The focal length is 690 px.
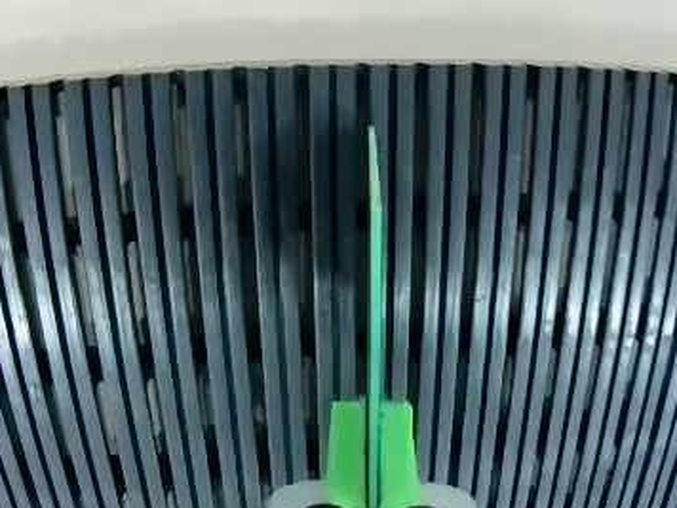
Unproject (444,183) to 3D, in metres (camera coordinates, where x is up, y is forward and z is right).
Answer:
(0.019, 0.185, 0.029)

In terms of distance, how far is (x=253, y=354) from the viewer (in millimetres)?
198

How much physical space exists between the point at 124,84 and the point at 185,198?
3.5cm

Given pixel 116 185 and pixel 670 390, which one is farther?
pixel 670 390

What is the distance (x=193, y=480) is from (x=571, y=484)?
0.14m

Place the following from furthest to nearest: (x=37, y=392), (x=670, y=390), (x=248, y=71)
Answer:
(x=670, y=390), (x=37, y=392), (x=248, y=71)

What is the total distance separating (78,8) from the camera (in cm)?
17.4

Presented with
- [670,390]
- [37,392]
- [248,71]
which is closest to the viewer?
[248,71]

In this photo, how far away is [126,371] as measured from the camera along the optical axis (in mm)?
191

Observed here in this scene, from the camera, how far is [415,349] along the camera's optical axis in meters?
0.20

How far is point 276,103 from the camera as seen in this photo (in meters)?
0.17

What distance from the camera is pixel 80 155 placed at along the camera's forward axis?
6.60 inches

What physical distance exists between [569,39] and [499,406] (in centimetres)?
11.9

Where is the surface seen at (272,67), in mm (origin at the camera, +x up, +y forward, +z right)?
(48, 169, -17)

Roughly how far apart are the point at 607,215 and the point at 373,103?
0.264ft

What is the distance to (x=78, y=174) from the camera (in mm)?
169

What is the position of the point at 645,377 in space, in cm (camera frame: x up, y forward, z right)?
(-4.3, 21.8, 10.7)

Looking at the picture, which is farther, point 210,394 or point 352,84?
point 210,394

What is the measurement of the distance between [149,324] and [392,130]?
8.7cm

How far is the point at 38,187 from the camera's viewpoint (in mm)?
171

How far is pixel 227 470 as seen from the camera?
20.7 cm

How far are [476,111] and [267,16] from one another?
0.06 m

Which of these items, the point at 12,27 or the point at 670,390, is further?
the point at 670,390
